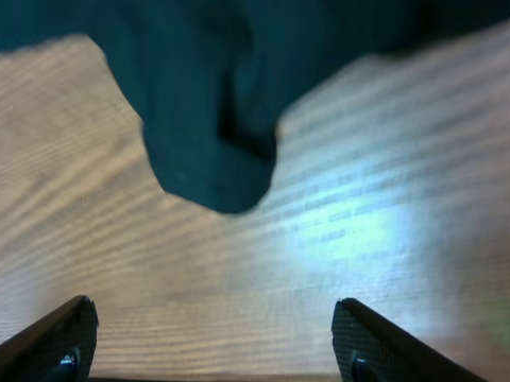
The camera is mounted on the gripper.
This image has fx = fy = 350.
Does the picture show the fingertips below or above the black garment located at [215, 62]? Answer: below
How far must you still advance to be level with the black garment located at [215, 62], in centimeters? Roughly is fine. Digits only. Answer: 8
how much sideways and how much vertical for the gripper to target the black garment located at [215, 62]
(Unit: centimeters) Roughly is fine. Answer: right by 0, up by 6
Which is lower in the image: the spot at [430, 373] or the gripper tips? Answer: the spot at [430, 373]
